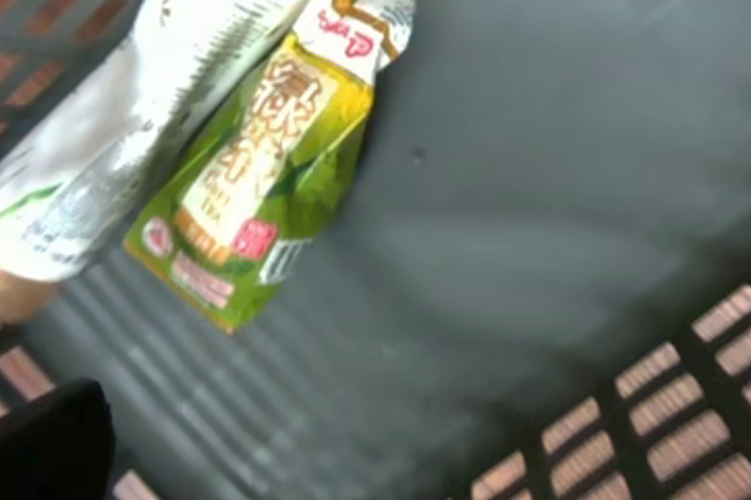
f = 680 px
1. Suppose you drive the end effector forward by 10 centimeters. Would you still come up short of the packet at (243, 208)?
yes
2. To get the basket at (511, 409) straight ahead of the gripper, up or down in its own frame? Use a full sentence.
To aim directly at the basket at (511, 409), the end effector must shift, in its own frame, down.
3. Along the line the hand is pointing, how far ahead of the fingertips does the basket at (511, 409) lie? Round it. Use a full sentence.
Counting only the direction the gripper points, the basket at (511, 409) is ahead of the jaw tips by 14 centimeters.
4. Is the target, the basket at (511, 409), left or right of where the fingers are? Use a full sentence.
To reach the basket at (511, 409), the hand has to go right.
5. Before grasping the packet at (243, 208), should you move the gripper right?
no
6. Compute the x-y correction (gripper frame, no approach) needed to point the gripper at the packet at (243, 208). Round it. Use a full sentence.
The sideways and vertical offset from the gripper's axis to the packet at (243, 208) is 7 centimeters to the left and 4 centimeters down.
